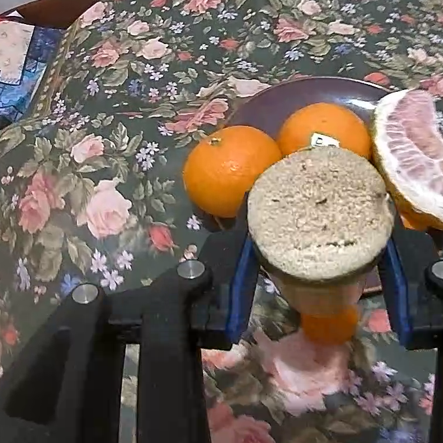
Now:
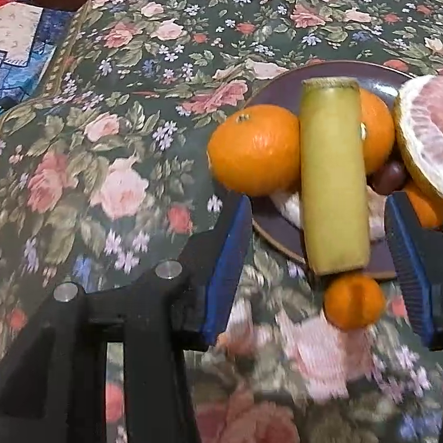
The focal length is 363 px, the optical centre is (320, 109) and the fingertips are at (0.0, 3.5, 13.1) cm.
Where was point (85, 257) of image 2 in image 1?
[72, 275]
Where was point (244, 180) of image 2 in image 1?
[214, 203]
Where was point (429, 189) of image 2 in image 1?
[404, 204]
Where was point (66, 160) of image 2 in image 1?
[54, 181]
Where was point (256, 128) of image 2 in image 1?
[227, 152]
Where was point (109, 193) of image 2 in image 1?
[94, 213]
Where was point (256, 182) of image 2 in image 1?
[224, 205]
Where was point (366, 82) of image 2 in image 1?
[344, 98]
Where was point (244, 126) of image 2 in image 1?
[216, 149]
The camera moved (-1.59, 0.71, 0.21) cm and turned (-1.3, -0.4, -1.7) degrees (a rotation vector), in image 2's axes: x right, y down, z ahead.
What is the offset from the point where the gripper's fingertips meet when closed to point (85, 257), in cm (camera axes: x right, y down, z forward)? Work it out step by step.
In image 1: (72, 275)
Lens distortion: too large to triangulate
Depth by eye ≈ 17.8 cm
Right of the camera ≈ -14.8 cm
Down from the camera ≈ 9.3 cm
Offset = (right, down, depth) − fingertips = (-14.8, 9.3, 17.8) − (0.0, 3.5, 13.1) = (-14.8, 5.8, 4.7) cm
Between the fingers? no
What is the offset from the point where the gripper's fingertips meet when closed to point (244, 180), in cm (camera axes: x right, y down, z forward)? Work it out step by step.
In image 1: (214, 203)
Lens distortion: too large to triangulate
Depth by eye ≈ 19.9 cm
Right of the camera ≈ -4.3 cm
Down from the camera ≈ 4.0 cm
Offset = (right, down, depth) − fingertips = (-4.3, 4.0, 19.9) − (0.0, 3.5, 13.1) = (-4.3, 0.5, 6.8) cm
Between the fingers? no
